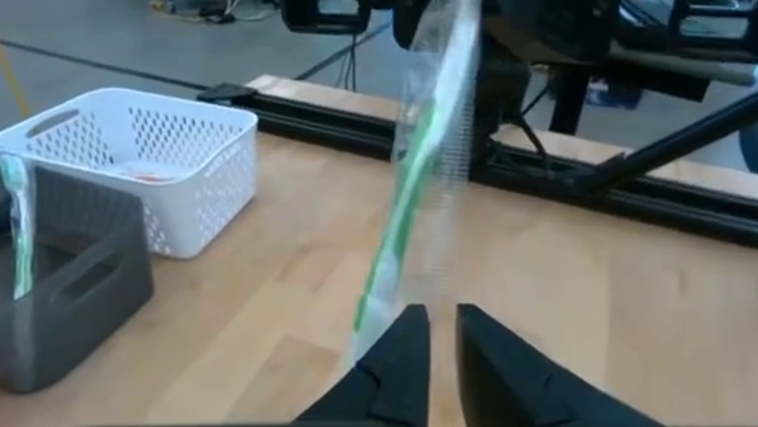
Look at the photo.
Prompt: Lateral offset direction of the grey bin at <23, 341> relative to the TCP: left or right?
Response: Left

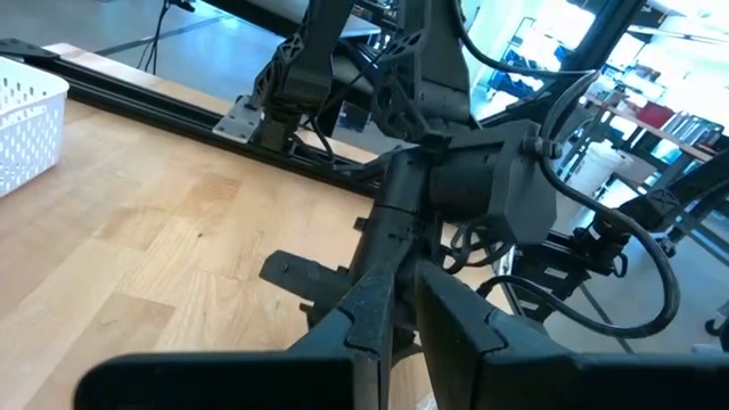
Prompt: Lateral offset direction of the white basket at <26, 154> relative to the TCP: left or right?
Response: Left

